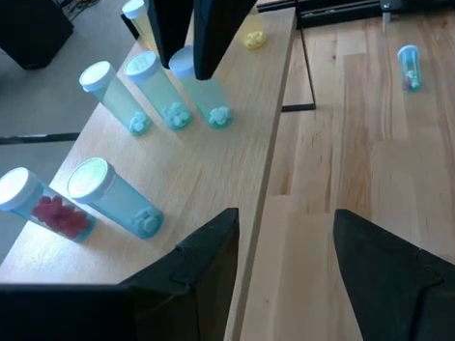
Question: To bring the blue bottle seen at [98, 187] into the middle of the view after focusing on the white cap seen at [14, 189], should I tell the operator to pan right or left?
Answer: Right

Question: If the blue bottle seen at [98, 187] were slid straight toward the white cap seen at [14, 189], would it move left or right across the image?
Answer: Left

